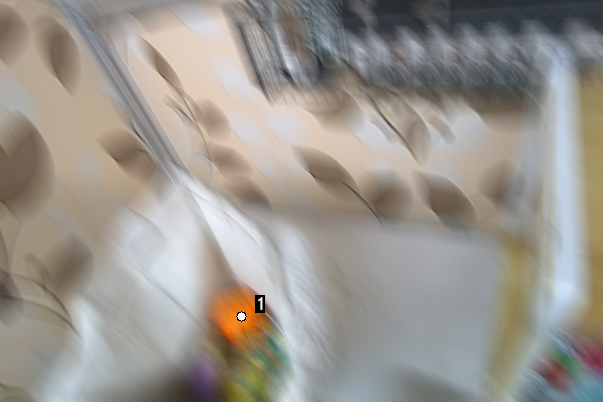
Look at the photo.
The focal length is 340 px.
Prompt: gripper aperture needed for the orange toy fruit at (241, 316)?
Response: ~68 mm

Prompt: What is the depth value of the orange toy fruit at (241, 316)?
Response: ~460 mm

